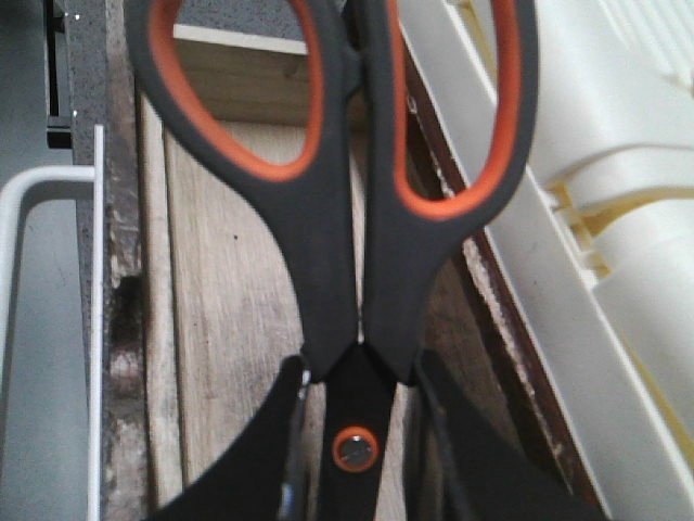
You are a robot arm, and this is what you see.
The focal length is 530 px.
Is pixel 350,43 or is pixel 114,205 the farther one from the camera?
Pixel 114,205
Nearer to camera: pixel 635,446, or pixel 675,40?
Pixel 635,446
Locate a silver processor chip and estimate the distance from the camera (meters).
I can't see the silver processor chip here.
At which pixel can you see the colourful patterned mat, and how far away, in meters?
There isn't a colourful patterned mat in this view.
